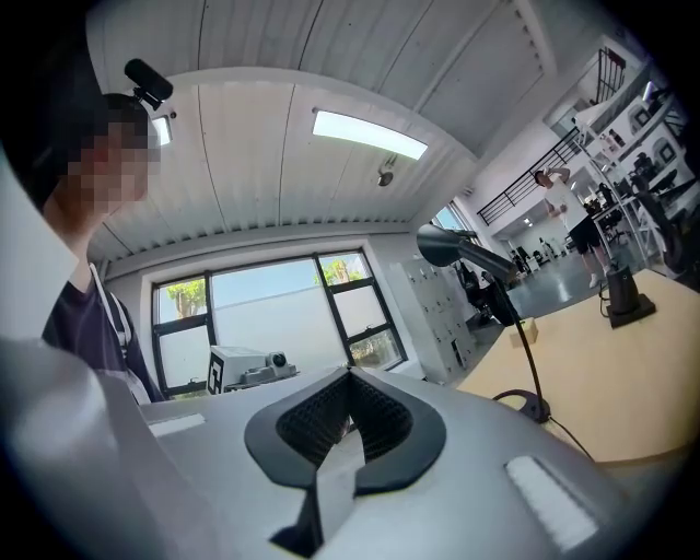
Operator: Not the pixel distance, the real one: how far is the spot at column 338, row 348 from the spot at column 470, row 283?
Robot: about 2.59m
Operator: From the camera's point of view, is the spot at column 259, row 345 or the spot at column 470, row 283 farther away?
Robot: the spot at column 470, row 283
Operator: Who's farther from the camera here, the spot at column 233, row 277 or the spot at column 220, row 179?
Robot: the spot at column 233, row 277
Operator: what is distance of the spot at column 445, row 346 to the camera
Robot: about 2.00m
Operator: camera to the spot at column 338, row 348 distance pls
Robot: about 2.25m
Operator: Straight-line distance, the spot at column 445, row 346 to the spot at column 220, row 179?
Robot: about 3.27m
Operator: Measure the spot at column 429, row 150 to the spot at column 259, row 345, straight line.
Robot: about 3.37m
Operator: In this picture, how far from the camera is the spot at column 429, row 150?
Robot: about 1.71m
